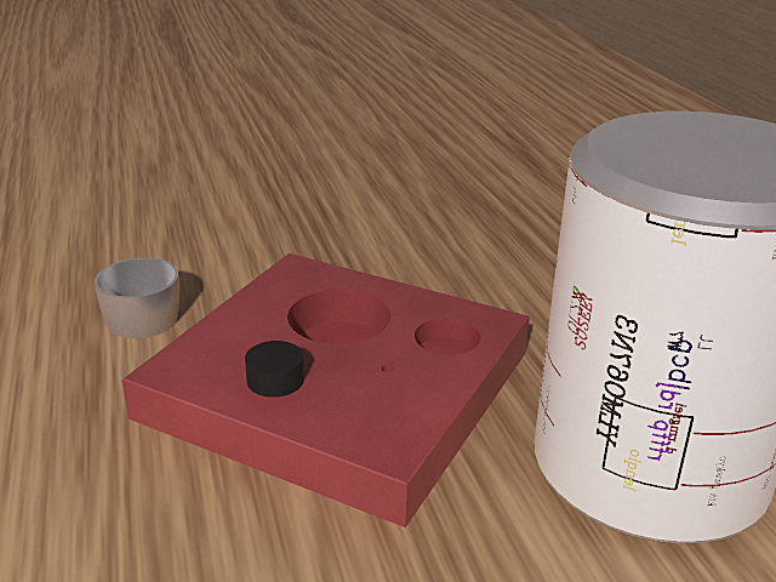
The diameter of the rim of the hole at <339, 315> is 4.0 centimetres.
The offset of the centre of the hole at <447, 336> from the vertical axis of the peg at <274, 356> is 6.7 centimetres.
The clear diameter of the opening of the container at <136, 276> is 3.1 centimetres.
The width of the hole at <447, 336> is 2.4 centimetres.
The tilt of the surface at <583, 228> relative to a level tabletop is 90°.
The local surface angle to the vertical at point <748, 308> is 0°.
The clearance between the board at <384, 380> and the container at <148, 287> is 2.3 centimetres.
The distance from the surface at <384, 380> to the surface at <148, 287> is 12.9 centimetres.
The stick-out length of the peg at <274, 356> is 1.0 centimetres.
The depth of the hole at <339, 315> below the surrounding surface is 1.5 centimetres.
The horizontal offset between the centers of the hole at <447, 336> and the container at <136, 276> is 13.0 centimetres.
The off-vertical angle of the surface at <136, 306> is 2°.
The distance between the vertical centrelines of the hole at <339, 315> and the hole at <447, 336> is 4.3 centimetres.
